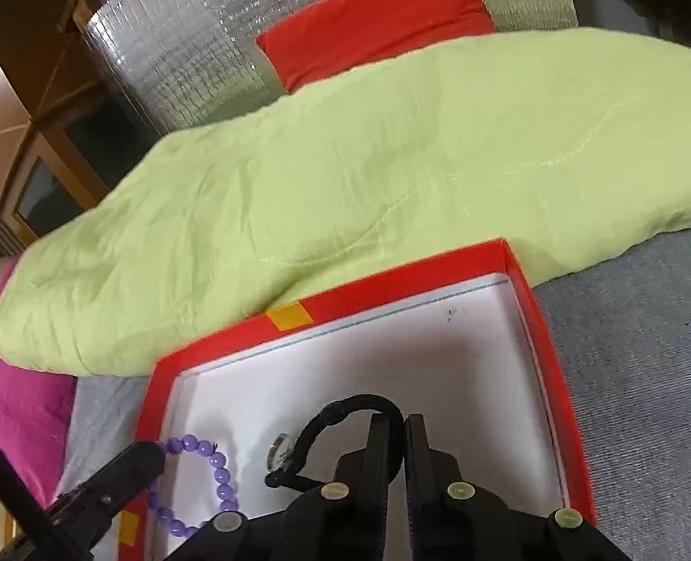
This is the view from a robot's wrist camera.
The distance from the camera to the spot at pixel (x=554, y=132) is six inches.
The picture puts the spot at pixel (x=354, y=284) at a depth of seven inches.
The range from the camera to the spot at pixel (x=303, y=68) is twenty-three inches.
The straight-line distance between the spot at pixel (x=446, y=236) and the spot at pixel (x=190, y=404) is eight inches.
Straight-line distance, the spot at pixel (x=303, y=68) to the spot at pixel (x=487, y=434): twenty-six inches.
